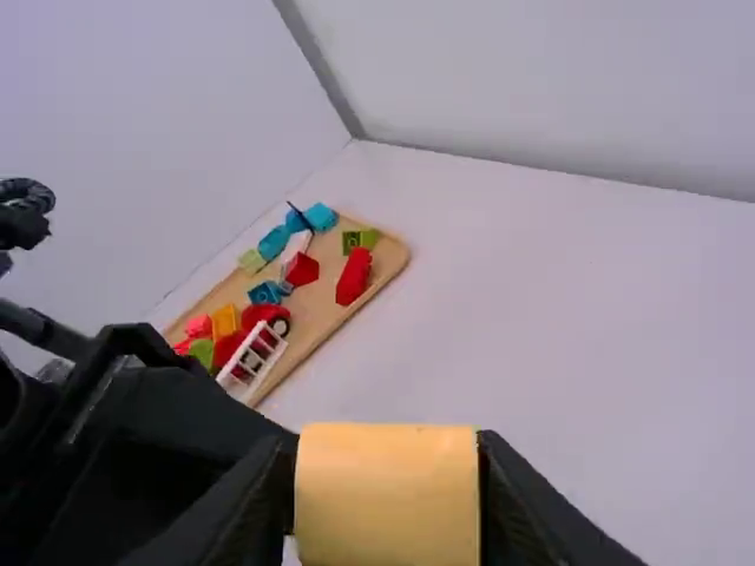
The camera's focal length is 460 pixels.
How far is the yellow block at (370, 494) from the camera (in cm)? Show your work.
Actual size ≈ 3.2 cm
Edges: (295, 494), (478, 494)
Size in the image = 478 − 295 = 183 px
Distance from the camera = focal length × actual size ÷ size in the image = 460 × 3.2 ÷ 183 = 8.0 cm
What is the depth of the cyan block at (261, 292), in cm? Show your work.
Actual size ≈ 4.1 cm
Edges: (248, 292), (280, 292)
Size in the image = 280 − 248 = 32 px
Distance from the camera = focal length × actual size ÷ size in the image = 460 × 4.1 ÷ 32 = 58.9 cm
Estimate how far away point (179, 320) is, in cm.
67.5
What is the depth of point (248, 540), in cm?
7.0
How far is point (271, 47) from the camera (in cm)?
75.2
